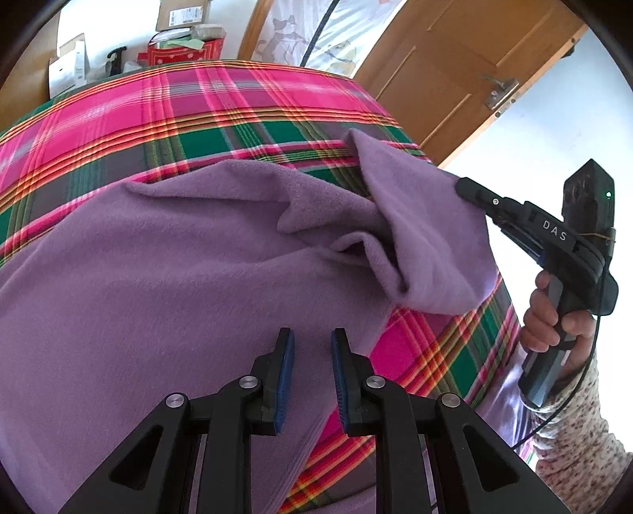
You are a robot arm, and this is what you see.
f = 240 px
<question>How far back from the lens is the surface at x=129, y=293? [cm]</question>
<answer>Approx. 9.7 centimeters</answer>
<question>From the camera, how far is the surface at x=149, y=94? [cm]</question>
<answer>Approx. 15.8 centimeters</answer>
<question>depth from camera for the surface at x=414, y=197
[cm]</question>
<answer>Approx. 17.2 centimeters</answer>
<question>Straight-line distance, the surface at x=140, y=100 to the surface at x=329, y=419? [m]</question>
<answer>Approx. 0.318 meters</answer>
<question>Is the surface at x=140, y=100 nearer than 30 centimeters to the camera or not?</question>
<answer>Yes</answer>
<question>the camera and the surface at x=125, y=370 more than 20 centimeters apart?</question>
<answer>No</answer>
